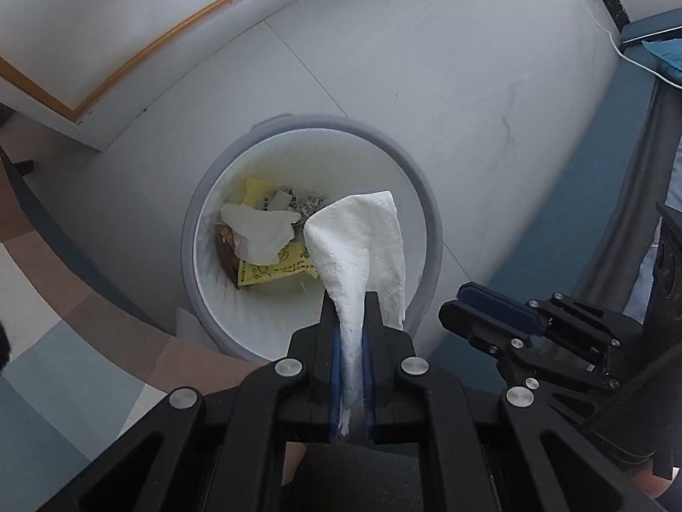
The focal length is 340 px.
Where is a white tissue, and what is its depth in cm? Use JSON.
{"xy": [259, 232], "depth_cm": 38.0}
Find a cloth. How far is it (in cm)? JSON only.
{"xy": [353, 239], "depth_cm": 11.5}
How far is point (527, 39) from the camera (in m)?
0.609
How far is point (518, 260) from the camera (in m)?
0.520
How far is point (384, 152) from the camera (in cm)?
25.9
